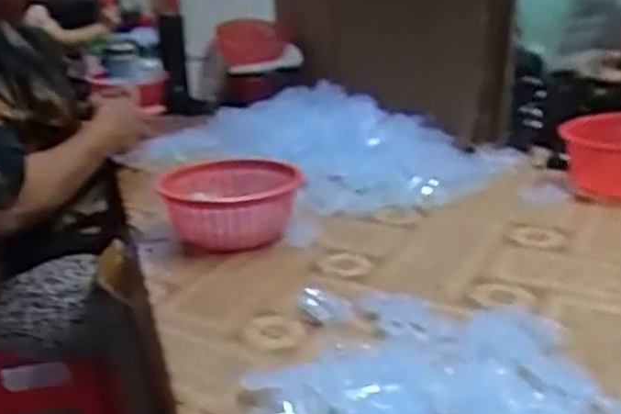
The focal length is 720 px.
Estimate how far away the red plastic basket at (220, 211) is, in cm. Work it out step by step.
Edges: (156, 184), (303, 184)
Real size: about 19.2 cm
Apparent size = 303 - 156 = 147 px
Distance from the camera = focal length * real size / apparent size = 720 * 19.2 / 147 = 94.0 cm
